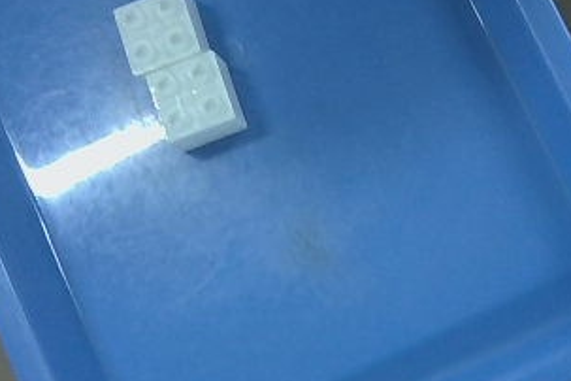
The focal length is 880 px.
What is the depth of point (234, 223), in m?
0.391
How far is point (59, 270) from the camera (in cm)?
39.6
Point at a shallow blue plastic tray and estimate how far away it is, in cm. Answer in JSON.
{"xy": [261, 317], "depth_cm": 38.6}
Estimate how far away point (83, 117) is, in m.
0.402
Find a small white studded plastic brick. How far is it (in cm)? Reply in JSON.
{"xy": [161, 25], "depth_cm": 38.0}
